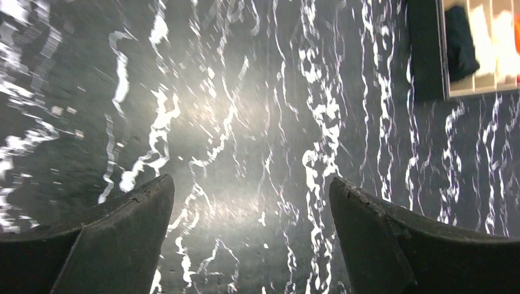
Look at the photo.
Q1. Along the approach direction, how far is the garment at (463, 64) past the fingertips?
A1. 24.6 centimetres.

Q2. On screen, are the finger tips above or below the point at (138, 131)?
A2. Below.

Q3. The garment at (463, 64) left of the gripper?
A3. Nope.

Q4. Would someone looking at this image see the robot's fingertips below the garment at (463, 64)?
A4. Yep.

